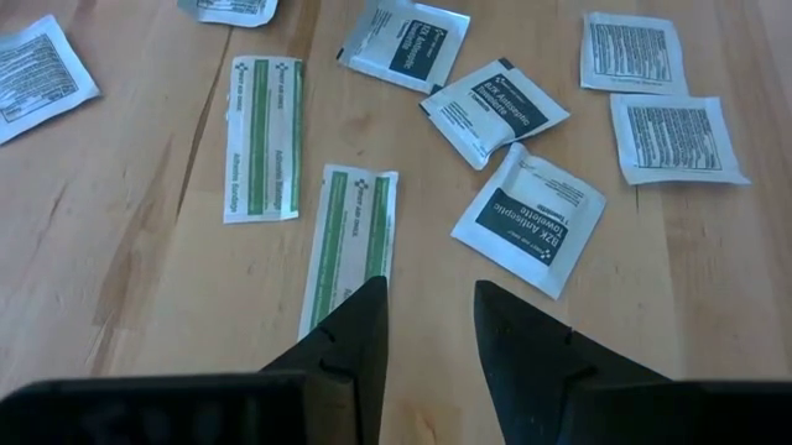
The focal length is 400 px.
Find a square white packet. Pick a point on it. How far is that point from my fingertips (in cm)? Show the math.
Where the fingertips would meet: pixel (436, 295), depth ≈ 11.0 cm
Square white packet: pixel (672, 134), depth ≈ 19.5 cm
Forward = object depth - fingertip depth = 19.5 - 11.0 = 8.5 cm
Right of the fingertips ≈ 12.4 cm
Down from the fingertips ≈ -6.4 cm
Distance = √(forward² + right² + down²) = √(8.5² + 12.4² + (-6.4)²) = 16.3 cm
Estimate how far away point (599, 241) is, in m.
0.178
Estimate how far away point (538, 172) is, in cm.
18.7
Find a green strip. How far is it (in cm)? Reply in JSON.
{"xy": [334, 223], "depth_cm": 17.8}
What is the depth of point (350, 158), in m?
0.189
